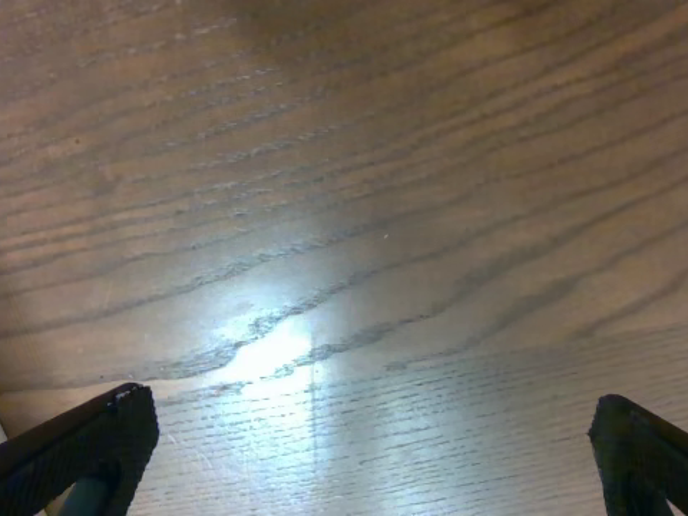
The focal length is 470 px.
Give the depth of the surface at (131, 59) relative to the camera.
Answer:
163 mm
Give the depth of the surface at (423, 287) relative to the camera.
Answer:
187 mm
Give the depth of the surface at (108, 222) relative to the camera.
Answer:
185 mm
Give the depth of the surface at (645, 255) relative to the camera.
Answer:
176 mm
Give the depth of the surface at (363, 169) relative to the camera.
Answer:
172 mm
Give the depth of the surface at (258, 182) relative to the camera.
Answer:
176 mm
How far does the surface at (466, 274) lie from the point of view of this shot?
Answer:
184 mm
